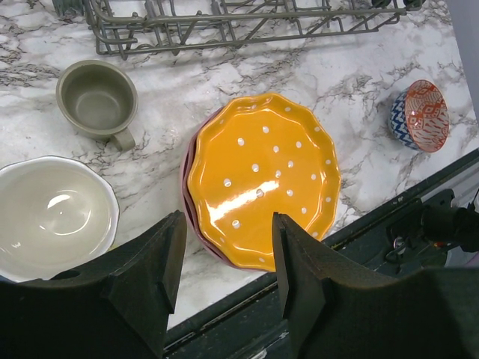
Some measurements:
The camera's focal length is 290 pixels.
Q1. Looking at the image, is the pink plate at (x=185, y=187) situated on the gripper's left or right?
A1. Left, no doubt.

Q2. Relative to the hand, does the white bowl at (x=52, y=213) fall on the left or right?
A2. Looks like left.

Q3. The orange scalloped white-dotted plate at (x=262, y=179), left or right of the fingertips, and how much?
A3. Just about 3.0 centimetres right.

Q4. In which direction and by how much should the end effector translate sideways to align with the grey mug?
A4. It's 14.3 centimetres left.

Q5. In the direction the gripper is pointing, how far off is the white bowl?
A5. It's 7.8 centimetres.

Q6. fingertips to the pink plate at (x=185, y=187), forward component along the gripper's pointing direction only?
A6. 10.0 centimetres along the approach axis.

